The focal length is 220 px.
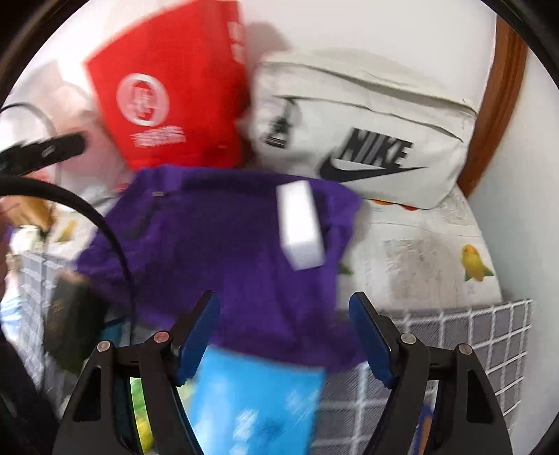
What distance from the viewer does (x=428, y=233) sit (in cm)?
25.2

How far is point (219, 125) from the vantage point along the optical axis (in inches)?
9.51

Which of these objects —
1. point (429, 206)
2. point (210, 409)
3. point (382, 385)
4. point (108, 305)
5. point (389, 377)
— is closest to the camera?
point (389, 377)

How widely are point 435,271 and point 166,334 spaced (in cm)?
27.6

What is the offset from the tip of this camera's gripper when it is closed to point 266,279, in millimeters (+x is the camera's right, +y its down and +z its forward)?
(-20, 6, 88)

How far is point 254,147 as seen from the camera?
0.29 meters

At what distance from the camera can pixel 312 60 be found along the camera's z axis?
190 millimetres

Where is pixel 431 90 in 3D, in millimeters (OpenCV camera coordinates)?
(194, -195, 182)

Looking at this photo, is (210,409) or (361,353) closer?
(210,409)

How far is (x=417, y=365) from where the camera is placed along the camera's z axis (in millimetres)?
54

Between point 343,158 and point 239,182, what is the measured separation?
0.460ft

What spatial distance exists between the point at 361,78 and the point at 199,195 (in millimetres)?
266

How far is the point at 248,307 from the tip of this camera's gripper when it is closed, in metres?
0.08

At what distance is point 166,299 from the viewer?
0.20 metres

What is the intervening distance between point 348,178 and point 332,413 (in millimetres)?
257

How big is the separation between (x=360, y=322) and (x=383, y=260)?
0.16 meters

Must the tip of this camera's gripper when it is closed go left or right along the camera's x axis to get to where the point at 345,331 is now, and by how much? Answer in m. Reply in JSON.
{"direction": "right", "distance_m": 0.048}

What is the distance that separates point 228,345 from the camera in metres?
0.15

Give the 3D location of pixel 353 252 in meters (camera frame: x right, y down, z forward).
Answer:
(0.080, 0.016, 0.240)

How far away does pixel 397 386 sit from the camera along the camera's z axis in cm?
4.8

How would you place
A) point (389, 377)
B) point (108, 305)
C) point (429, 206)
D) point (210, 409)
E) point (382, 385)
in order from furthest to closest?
point (429, 206) → point (108, 305) → point (382, 385) → point (210, 409) → point (389, 377)

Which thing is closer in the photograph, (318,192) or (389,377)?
(389,377)

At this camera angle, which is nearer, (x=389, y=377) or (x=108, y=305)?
(x=389, y=377)

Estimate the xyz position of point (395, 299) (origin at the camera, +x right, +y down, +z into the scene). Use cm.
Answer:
(11.8, 6.5, 20.1)

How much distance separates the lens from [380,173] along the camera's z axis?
0.24 metres

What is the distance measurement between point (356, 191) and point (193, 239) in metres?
0.21

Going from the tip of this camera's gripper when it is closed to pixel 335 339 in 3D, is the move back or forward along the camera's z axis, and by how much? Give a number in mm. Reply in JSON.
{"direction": "forward", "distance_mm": 26}
